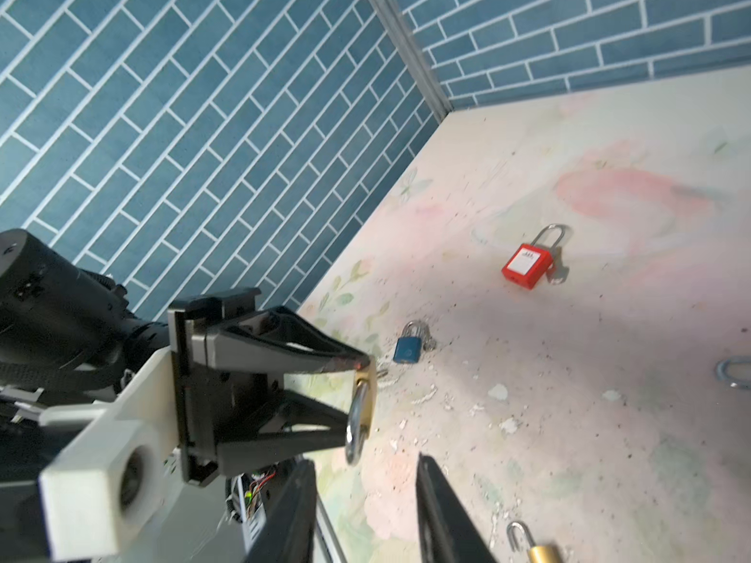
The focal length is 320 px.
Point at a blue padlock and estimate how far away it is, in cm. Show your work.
Position in the image: (415, 341)
Endpoints: (406, 363), (425, 323)
Size in the image = sqrt((425 - 406)^2 + (363 - 323)^2) = 44 px
True size: about 6.5 cm
Distance = focal length * true size / size in the image = 320 * 6.5 / 44 = 47.3 cm
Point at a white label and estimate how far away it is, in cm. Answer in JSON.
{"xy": [524, 259], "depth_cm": 40.6}
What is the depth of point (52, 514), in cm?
9.7
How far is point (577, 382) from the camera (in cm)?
31.7
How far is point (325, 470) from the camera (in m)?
0.456
